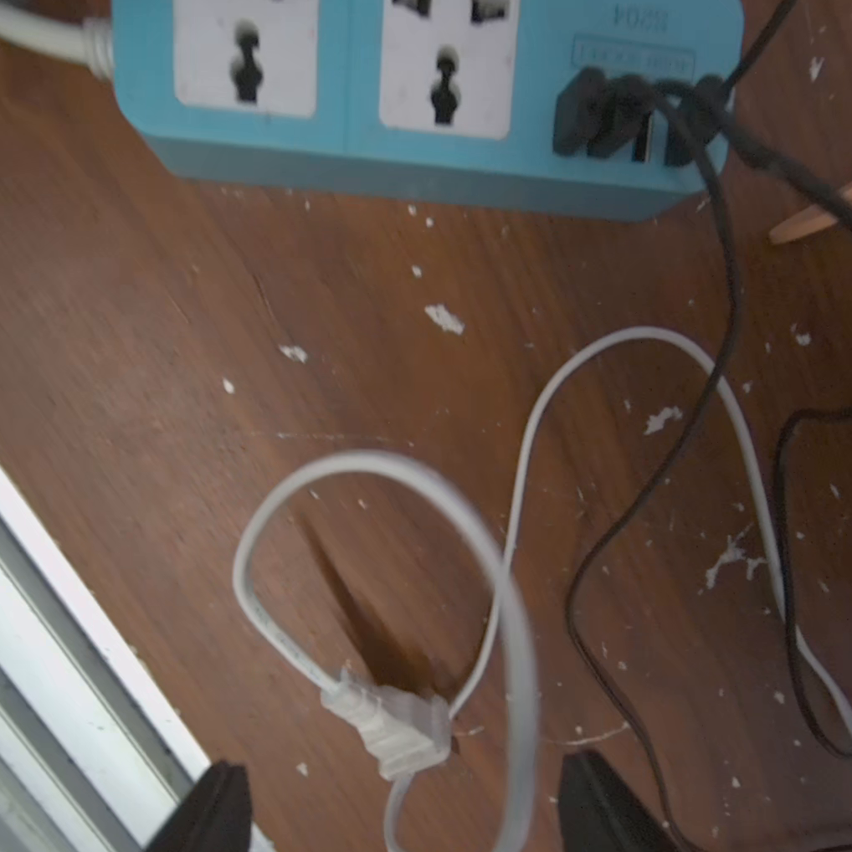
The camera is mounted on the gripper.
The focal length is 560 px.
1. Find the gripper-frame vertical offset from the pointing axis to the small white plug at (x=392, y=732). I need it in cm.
down by 6.7
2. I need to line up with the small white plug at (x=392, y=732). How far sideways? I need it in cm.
right by 0.5
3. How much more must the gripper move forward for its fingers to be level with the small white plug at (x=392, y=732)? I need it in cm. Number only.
6.7
